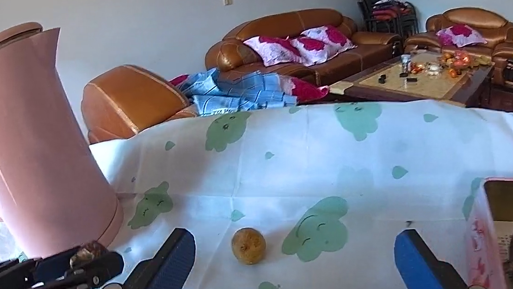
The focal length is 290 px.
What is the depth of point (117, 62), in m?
1.919
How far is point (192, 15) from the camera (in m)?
2.296
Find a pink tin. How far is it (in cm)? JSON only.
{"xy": [481, 229], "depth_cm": 15.0}
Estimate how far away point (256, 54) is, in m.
2.331
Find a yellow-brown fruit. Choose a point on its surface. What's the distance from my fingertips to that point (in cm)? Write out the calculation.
Where the fingertips would meet: at (295, 232), depth ~ 12.9 cm
Yellow-brown fruit: at (248, 245), depth ~ 19.7 cm
Forward = object depth - fingertip depth = 19.7 - 12.9 = 6.8 cm
Right of the fingertips ~ -3.3 cm
Down from the fingertips ~ 3.0 cm
Distance = sqrt(forward**2 + right**2 + down**2) = sqrt(6.8**2 + (-3.3)**2 + 3.0**2) = 8.1 cm
